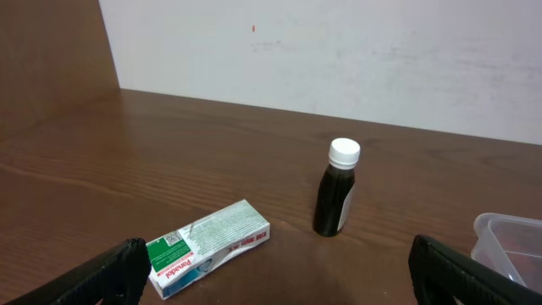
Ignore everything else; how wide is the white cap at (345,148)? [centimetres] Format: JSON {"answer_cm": 2.8}
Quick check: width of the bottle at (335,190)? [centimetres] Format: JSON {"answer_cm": 3.4}
